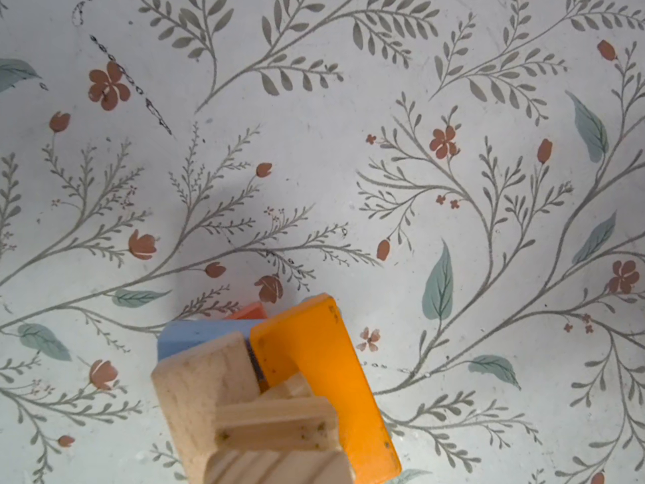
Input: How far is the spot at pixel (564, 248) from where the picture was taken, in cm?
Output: 22
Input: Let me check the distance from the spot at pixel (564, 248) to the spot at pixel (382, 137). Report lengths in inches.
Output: 4
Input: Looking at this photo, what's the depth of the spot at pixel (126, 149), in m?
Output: 0.18
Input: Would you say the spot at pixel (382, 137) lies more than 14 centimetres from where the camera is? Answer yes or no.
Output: yes
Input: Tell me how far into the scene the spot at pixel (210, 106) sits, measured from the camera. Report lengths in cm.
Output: 19
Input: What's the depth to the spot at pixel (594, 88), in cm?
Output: 22
